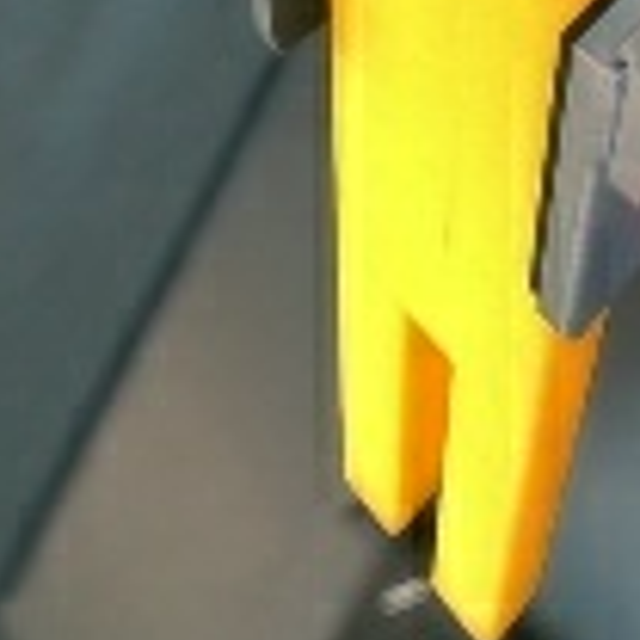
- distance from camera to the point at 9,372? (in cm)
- 53.2 centimeters
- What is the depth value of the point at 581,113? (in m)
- 0.106 meters
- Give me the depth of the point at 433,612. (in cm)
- 45.1 centimeters
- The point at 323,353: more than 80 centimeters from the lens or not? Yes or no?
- No
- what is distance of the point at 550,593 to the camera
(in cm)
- 43.5 centimeters
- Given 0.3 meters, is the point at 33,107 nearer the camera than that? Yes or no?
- No
